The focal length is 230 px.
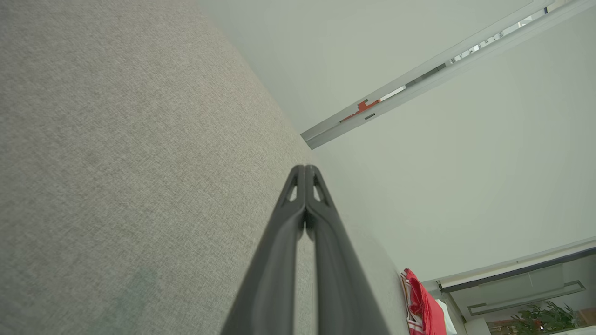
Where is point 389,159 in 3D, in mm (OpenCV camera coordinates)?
(329, -2, 807)

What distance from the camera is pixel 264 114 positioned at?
1.191 feet

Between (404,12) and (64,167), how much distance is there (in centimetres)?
72.9

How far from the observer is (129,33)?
8.48 inches

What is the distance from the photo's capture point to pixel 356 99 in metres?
0.716

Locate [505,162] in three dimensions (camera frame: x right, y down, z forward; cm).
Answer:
(71.1, 1.0, 75.1)

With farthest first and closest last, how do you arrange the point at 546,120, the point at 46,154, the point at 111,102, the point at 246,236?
the point at 546,120 > the point at 246,236 > the point at 111,102 > the point at 46,154

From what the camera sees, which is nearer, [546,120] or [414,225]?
[546,120]

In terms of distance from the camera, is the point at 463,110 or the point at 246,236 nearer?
the point at 246,236

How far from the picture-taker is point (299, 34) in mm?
643

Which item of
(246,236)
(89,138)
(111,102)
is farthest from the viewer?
(246,236)

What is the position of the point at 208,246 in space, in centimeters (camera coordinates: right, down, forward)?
(-7.4, 7.2, 18.6)

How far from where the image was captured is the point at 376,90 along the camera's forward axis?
0.695 metres

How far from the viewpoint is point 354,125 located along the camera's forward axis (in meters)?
0.763

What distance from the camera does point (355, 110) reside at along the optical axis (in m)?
0.735

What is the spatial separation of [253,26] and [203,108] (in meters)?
0.518

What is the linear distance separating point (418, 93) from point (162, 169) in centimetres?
72.3

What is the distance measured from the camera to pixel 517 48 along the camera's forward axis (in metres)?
0.584

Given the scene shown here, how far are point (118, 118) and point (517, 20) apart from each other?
0.883 m

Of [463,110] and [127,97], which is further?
[463,110]

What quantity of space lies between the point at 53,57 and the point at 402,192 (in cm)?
94.8

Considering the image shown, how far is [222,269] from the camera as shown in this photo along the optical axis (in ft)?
0.617

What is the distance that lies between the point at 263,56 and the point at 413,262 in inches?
43.91
